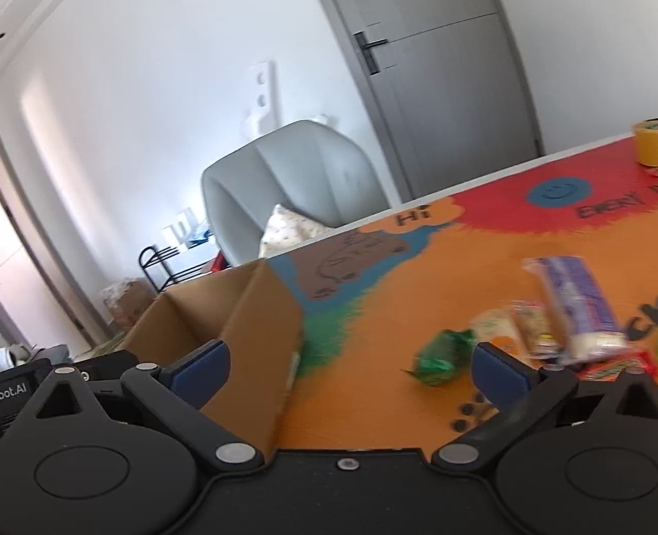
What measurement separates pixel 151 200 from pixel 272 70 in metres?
1.125

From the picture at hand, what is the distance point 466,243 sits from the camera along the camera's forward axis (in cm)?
44.0

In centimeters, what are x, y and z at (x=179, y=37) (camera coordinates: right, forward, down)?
(-84.5, 170.3, -125.2)

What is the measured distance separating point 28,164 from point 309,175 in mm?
2457

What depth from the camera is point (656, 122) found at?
379mm

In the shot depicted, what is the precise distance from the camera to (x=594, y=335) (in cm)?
21.5

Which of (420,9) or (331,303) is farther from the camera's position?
(420,9)

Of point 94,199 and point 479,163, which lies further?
point 94,199

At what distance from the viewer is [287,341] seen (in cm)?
34.8

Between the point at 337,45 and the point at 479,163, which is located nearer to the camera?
the point at 337,45

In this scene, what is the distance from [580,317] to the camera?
23.1 cm

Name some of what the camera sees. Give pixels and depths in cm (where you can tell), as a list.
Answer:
- purple-and-white snack pack [577,304]: 24.1 cm
- red bar [618,368]
- grey armchair [292,177]: 103.6 cm
- green wrapped snack [439,355]: 26.8 cm

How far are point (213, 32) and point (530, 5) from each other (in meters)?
1.576

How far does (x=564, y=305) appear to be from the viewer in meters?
0.251

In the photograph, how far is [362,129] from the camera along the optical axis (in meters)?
1.892

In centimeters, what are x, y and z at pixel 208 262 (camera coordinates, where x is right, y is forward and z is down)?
(-75.9, 231.7, -2.9)

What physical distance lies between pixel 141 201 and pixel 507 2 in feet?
7.925

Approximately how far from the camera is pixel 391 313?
39.1 centimetres
